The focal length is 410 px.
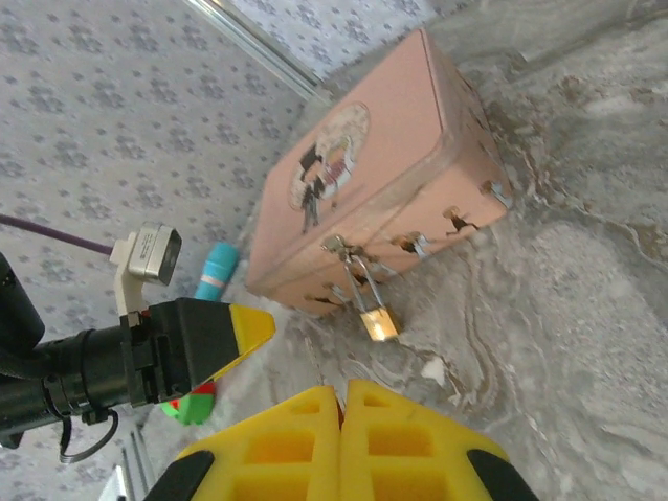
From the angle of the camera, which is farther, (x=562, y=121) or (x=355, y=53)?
(x=355, y=53)

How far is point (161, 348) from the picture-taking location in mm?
250

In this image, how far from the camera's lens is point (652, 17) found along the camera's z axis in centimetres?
28.0

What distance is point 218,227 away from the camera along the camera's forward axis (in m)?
0.75

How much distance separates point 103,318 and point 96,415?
468mm

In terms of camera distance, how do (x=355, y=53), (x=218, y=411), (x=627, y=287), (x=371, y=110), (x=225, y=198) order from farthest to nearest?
(x=225, y=198) > (x=355, y=53) > (x=218, y=411) > (x=371, y=110) > (x=627, y=287)

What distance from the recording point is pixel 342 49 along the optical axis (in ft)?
2.25

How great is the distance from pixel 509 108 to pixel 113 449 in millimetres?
769

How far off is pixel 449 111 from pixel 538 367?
0.570 ft

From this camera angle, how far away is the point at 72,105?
0.62 metres

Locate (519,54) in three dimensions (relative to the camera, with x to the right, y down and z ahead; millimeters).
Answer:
(169, -179, 369)

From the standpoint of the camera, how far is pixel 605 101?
0.28 m

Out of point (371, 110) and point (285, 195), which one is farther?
point (285, 195)

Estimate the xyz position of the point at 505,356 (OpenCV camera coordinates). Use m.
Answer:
(0.107, 0.066, 0.254)

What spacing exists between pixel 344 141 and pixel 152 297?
500 millimetres

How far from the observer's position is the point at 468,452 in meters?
0.06

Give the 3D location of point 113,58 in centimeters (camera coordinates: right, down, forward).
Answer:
(-35.2, -30.8, 64.8)

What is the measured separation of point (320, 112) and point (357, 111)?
34.8 cm

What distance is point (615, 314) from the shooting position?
21.7 cm

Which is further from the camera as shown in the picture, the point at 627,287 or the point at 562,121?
the point at 562,121

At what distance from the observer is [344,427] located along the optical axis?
2.78 inches

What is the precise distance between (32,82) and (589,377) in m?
0.76

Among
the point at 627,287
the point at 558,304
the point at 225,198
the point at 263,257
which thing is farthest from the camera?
the point at 225,198
